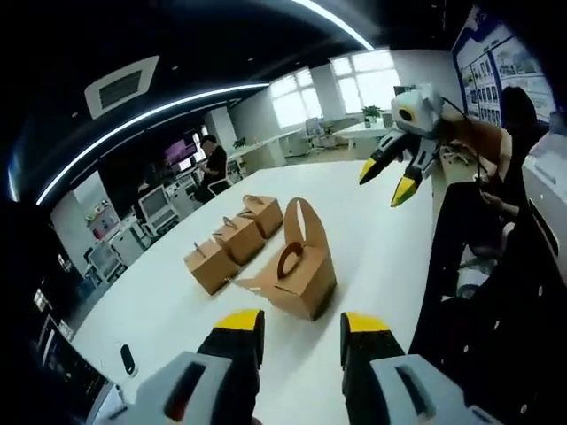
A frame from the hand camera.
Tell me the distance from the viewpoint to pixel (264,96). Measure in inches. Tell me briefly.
Roughly 180.8 in from the viewpoint.

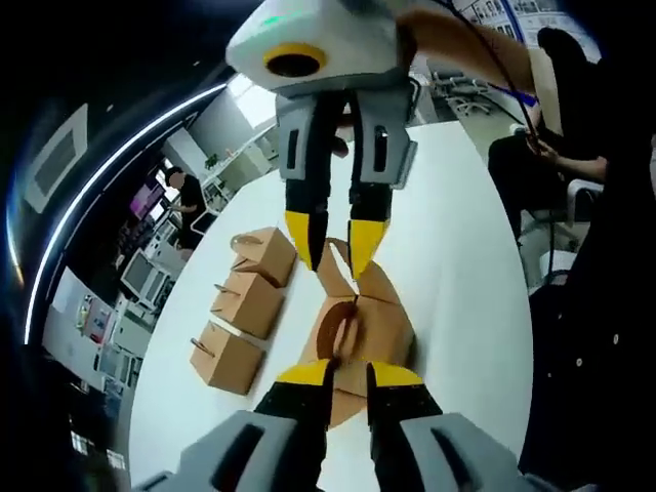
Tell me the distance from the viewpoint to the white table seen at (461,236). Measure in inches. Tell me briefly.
Roughly 12.6 in from the viewpoint.

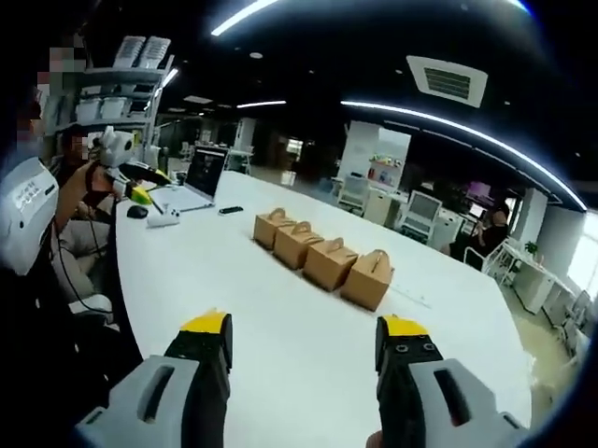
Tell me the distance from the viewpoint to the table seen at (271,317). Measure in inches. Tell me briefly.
Roughly 13.6 in from the viewpoint.

